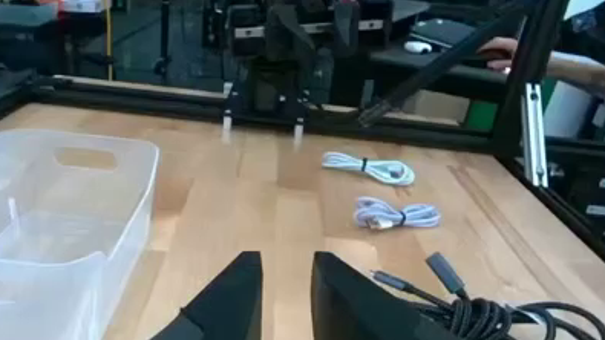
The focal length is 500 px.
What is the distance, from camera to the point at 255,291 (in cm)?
8.3

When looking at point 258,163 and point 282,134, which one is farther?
point 282,134

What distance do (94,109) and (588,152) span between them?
2.574 ft

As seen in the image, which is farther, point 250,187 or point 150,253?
point 250,187

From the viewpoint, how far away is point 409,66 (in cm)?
114.2

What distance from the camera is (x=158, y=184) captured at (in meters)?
0.549

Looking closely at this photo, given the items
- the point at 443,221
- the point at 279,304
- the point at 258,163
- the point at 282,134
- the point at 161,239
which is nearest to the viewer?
the point at 279,304

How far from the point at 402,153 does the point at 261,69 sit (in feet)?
0.804

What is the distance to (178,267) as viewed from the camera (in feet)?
1.339

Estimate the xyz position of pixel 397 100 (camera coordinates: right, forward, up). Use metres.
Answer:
(0.145, 0.807, 0.108)

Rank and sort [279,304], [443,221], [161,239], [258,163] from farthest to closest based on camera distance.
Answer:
[258,163] > [443,221] > [161,239] > [279,304]

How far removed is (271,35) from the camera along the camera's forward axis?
0.564 meters

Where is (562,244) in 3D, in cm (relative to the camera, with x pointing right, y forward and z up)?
(27.4, 56.0, -8.0)

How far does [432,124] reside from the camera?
849mm

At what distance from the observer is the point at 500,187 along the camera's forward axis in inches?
27.36

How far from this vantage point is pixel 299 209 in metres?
0.544

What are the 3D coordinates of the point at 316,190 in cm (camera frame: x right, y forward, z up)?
(1.4, 60.0, -2.5)

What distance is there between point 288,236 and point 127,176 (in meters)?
0.165

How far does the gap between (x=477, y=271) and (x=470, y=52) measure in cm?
41.4

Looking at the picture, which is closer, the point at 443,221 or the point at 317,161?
the point at 443,221

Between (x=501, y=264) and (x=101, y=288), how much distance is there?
37.7 cm

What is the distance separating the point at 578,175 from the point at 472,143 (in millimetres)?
180

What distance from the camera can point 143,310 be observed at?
1.144 ft
